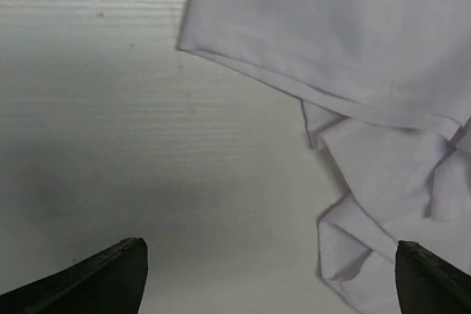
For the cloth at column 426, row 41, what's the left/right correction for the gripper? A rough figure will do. I'd say 10 cm right.
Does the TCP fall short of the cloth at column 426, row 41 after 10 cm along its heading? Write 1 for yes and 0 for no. 1
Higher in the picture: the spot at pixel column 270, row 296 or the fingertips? The fingertips are higher in the picture.
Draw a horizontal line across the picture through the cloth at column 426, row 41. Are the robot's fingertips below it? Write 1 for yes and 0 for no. 1.
